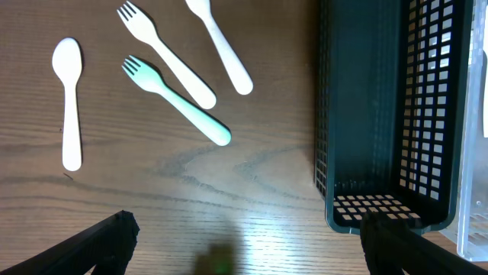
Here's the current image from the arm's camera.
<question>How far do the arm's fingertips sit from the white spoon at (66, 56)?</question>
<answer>31.9 centimeters.</answer>
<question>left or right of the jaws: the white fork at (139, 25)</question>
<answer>I'd say left.</answer>
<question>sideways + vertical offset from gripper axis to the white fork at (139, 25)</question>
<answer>In the gripper frame, pointing the fingers straight at the white fork at (139, 25) calls for a shift of 12.5 centimeters to the left and 6.3 centimeters up.</answer>
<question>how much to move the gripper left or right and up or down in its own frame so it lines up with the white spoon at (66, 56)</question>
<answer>Move the gripper 21.4 centimeters to the left and 3.1 centimeters up.</answer>
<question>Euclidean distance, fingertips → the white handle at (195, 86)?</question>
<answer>23.5 centimeters away.</answer>
